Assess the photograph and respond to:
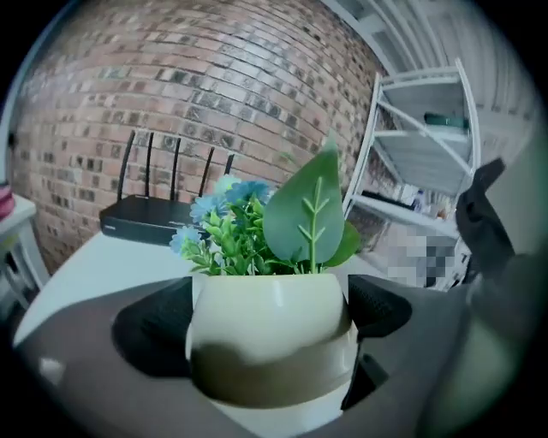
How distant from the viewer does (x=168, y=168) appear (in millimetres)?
355

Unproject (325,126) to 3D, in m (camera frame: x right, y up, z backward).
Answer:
(0.251, 0.437, -0.529)

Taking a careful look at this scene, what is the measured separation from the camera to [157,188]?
1.181ft

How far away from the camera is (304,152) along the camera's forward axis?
53.5 cm

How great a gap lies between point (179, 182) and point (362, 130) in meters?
1.009

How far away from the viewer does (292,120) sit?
0.463 m

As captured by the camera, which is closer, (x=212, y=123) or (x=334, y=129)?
(x=212, y=123)

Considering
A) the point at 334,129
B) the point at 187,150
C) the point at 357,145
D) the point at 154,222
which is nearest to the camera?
the point at 154,222

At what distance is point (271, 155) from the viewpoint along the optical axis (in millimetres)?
484

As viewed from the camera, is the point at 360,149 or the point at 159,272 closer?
the point at 159,272

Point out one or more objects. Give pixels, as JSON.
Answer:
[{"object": "flower pot", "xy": [269, 312]}]

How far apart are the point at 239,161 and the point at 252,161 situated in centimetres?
4.9

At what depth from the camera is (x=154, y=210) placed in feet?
0.763

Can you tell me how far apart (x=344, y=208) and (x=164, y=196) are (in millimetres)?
846

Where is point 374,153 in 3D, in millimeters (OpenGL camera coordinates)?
(704, 439, -720)

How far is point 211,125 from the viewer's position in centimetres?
36.5

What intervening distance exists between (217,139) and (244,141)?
0.321 ft

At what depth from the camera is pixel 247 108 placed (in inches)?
15.18
